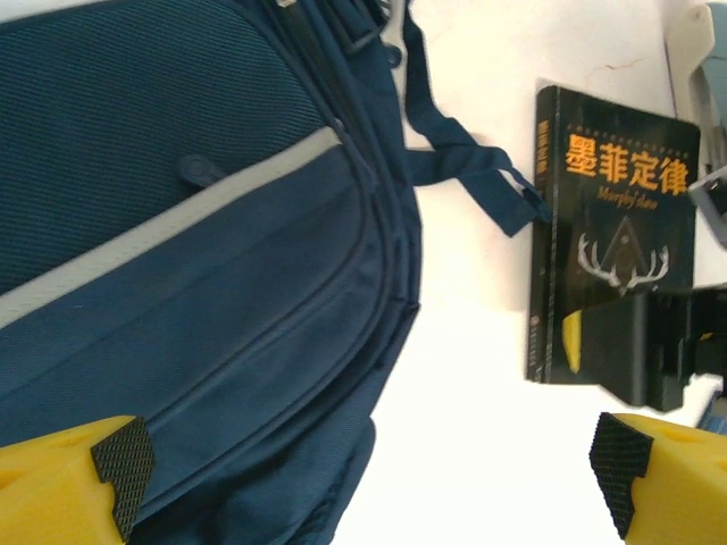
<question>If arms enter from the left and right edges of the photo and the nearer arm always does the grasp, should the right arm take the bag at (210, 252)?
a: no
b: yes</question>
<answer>a: no</answer>
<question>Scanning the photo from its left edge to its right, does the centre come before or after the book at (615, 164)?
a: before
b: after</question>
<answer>a: before</answer>
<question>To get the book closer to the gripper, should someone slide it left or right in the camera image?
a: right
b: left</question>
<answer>b: left</answer>
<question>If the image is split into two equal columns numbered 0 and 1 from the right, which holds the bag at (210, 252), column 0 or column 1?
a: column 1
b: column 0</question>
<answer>a: column 1</answer>
